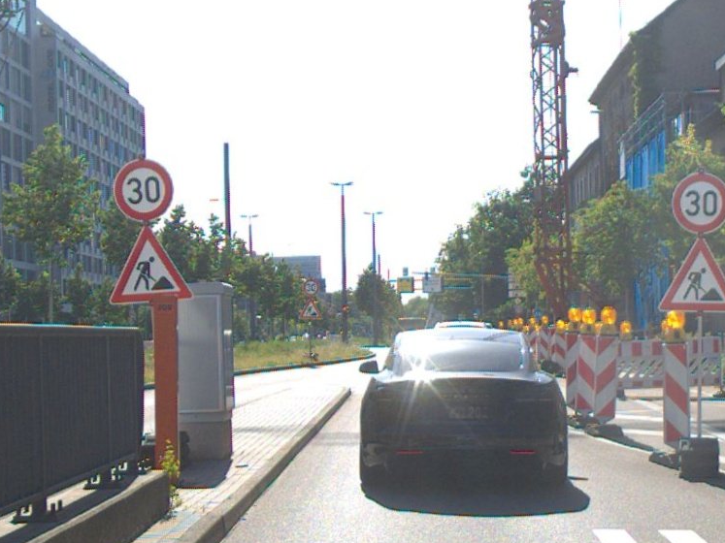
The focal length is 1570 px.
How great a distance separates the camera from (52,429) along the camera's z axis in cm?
881

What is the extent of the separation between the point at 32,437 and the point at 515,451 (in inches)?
235

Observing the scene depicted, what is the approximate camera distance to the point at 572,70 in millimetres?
63834

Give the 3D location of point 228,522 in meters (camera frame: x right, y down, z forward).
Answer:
(-0.96, 1.72, 11.31)

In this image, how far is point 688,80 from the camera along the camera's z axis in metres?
76.8

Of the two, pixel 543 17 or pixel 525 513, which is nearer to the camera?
pixel 525 513

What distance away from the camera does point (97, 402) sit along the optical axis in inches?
394

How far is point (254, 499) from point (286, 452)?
3740 mm

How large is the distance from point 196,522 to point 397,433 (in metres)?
3.42

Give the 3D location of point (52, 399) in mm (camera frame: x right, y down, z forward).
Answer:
(-1715, 678, 8800)

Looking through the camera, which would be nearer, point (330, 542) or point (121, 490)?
point (121, 490)

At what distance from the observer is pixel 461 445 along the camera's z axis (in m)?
13.7

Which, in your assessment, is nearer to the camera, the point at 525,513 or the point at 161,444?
the point at 525,513

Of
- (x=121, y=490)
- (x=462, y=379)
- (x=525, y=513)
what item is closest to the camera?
(x=121, y=490)

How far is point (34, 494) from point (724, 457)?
413 inches

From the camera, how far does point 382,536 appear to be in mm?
11260

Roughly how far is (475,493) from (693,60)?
65.6 metres

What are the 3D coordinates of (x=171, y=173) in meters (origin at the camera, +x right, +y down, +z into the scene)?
(-1.88, -0.93, 15.69)

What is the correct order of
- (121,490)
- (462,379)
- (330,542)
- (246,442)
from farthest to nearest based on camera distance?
(246,442) → (462,379) → (330,542) → (121,490)

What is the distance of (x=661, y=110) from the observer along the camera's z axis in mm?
63161

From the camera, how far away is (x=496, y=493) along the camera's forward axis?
46.1 ft

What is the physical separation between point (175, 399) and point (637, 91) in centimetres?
6557

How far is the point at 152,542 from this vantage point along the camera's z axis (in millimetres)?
9897
